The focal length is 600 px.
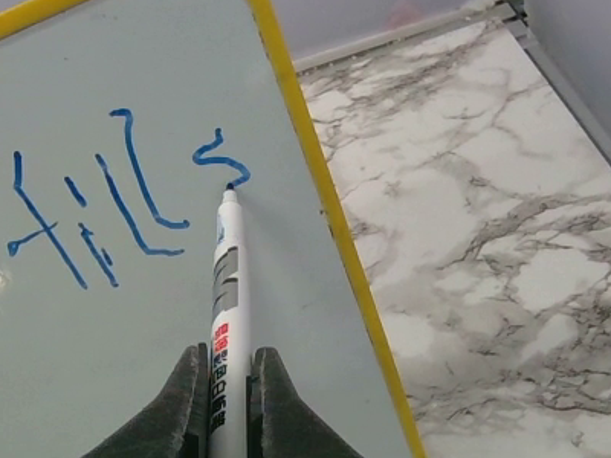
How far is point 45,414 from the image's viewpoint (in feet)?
0.70

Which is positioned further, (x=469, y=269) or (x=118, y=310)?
(x=469, y=269)

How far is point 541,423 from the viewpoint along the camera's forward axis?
0.33 meters

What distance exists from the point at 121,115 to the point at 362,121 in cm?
36.1

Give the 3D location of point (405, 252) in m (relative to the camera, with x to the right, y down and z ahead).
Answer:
(0.069, 0.017, 0.423)

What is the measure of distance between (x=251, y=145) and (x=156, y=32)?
0.04m

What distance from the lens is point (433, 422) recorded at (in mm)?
343

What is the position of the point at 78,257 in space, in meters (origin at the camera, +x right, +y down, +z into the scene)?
(-0.074, 0.009, 0.192)

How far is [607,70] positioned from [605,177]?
113 millimetres

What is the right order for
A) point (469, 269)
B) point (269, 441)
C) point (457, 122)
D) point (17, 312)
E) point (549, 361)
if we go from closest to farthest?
1. point (269, 441)
2. point (17, 312)
3. point (549, 361)
4. point (469, 269)
5. point (457, 122)

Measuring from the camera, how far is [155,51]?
17.2cm

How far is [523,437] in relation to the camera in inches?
12.88

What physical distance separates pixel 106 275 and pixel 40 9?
8.2 centimetres

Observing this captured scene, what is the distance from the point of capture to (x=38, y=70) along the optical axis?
0.17m

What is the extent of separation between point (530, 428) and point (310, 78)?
36.9 centimetres

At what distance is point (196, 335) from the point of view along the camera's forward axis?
0.21m

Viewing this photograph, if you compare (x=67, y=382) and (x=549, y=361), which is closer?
(x=67, y=382)

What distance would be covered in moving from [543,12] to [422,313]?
0.34 m

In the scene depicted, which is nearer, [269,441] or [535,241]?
[269,441]

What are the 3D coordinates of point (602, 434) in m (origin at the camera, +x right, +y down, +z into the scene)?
(0.158, 0.110, 0.319)

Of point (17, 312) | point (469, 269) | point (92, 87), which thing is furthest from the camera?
point (469, 269)

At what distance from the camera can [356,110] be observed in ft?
1.74

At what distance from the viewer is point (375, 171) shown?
0.48 m
